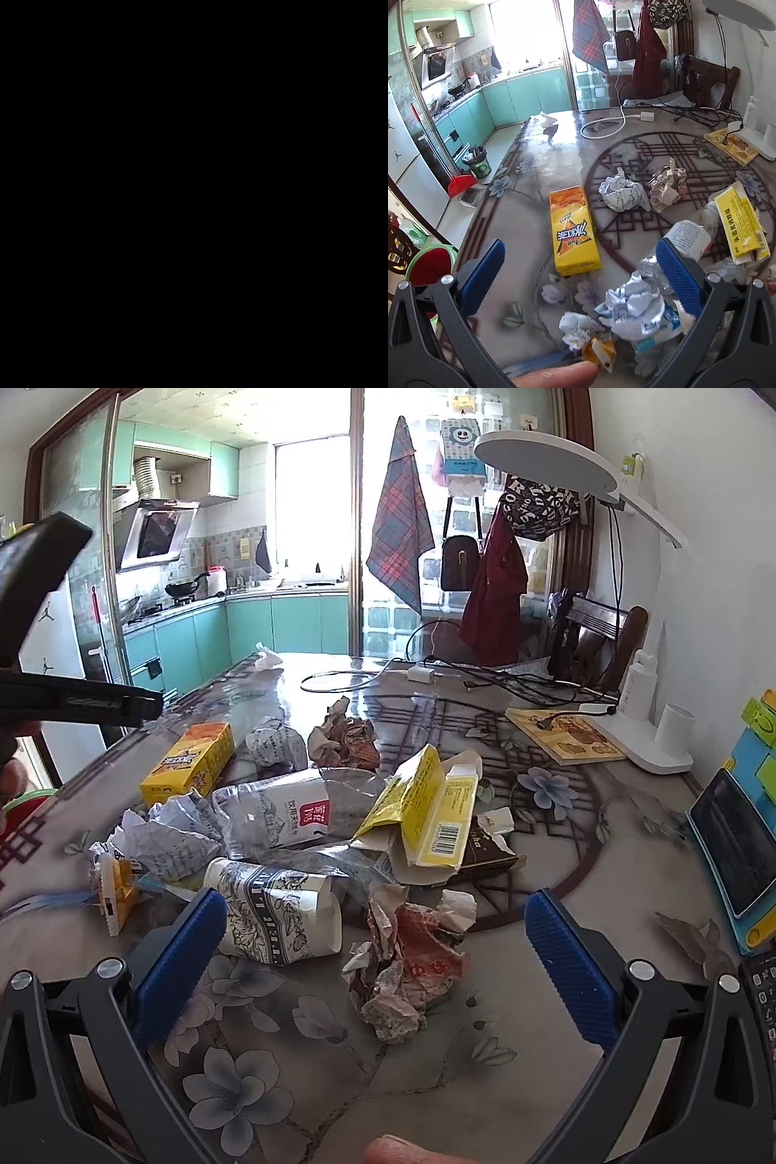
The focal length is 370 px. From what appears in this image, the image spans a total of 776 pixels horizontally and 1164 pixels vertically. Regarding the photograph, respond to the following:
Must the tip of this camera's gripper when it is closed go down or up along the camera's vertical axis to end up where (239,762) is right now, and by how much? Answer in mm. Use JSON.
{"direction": "up", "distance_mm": 58}

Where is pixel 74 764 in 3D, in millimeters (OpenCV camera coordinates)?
(-1620, -84, 1387)

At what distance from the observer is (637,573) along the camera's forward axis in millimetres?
595

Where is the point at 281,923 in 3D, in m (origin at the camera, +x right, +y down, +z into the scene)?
(-0.063, 0.087, 0.198)

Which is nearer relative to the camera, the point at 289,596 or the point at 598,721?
the point at 598,721

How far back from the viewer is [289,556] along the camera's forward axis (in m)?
2.78

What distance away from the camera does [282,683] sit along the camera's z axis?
0.64m

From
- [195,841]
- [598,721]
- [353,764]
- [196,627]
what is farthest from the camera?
[196,627]

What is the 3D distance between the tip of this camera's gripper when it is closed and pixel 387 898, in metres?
0.10

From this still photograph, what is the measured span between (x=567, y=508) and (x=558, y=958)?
1150 millimetres

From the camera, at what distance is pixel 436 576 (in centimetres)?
107.4

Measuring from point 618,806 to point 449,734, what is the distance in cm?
23.8

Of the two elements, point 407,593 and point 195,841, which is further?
point 407,593

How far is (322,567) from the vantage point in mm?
2789

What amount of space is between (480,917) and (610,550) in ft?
3.37

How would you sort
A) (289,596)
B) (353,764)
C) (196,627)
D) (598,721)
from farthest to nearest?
(289,596) > (196,627) > (598,721) > (353,764)

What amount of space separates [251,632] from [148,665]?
1.02m

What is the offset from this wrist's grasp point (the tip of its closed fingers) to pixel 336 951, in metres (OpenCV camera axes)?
(-0.028, 0.064, 0.075)

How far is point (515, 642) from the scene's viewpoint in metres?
1.12

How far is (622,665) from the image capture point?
2.215 feet

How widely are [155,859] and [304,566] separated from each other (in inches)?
129.07

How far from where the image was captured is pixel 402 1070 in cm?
15.2

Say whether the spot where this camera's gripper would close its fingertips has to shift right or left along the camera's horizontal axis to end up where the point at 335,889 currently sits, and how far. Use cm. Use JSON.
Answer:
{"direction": "left", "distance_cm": 3.3}

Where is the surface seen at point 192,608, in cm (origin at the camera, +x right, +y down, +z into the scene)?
(-141.0, -123.2, 219.9)

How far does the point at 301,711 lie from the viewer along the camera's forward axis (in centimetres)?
53.4

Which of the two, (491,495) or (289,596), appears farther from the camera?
(289,596)

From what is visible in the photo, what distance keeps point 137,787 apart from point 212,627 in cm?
266.3
